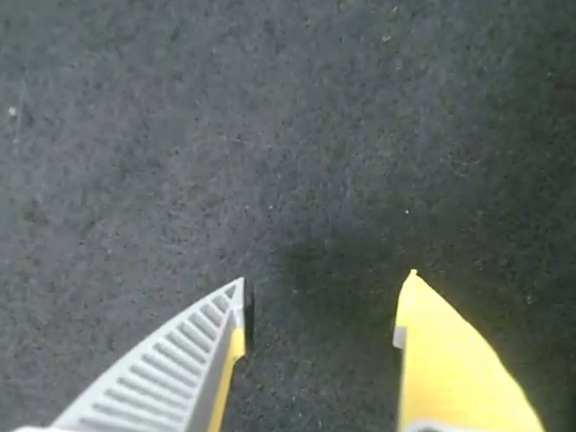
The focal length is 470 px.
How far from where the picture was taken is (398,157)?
13.6 centimetres

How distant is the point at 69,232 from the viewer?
0.14 meters

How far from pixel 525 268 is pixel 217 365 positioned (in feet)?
0.32

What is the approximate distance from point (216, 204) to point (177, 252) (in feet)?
0.06

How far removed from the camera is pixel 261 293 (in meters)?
0.14

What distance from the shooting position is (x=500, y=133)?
13.5 centimetres

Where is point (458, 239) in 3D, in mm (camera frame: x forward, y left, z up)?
(141, -50, -7)

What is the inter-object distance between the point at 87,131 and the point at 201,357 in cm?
7.4

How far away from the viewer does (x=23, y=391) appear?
0.484ft

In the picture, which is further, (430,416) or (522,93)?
(522,93)

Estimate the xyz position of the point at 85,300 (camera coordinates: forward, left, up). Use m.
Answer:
(0.142, 0.061, -0.026)

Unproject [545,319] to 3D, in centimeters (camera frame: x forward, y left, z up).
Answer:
(14.8, -7.8, -3.2)

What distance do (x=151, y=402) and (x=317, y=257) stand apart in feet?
0.23

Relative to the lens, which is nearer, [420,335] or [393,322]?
[420,335]

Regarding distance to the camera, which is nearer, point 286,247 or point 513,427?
point 513,427

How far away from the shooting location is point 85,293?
142 mm

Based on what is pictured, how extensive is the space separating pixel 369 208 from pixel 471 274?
3.7 centimetres

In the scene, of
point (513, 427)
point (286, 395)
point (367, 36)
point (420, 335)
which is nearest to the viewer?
point (513, 427)

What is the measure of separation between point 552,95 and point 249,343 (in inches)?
4.25

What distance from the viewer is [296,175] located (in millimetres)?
136

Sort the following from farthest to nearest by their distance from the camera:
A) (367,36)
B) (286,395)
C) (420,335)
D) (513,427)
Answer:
1. (286,395)
2. (367,36)
3. (420,335)
4. (513,427)

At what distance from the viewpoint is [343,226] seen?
0.458 ft

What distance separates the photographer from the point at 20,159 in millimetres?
133
